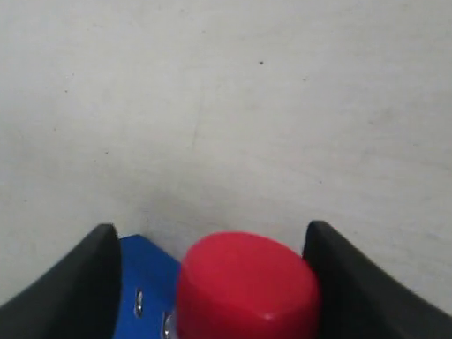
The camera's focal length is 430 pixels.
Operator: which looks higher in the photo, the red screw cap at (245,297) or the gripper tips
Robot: the gripper tips
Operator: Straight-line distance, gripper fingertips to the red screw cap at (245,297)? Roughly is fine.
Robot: approx. 3 centimetres
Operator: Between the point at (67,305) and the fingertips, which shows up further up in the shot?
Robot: the fingertips
